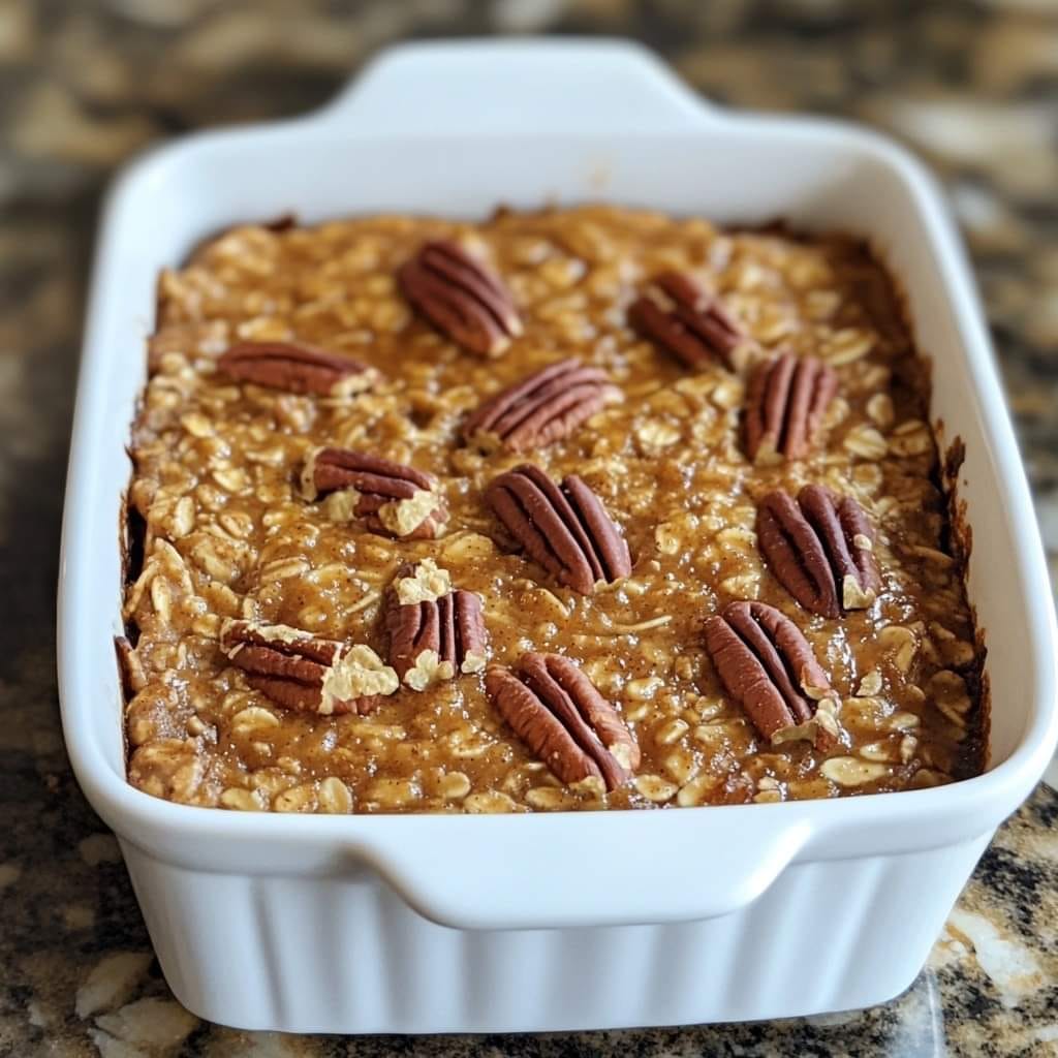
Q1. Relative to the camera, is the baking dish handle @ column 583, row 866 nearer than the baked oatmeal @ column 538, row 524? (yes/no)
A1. Yes

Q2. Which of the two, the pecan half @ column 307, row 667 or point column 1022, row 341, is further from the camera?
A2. Point column 1022, row 341

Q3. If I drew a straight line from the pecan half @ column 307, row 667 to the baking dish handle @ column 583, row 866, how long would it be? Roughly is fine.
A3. 71 millimeters

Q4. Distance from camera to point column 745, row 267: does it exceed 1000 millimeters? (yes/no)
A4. No

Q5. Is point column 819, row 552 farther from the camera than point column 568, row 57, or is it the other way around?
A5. Point column 568, row 57

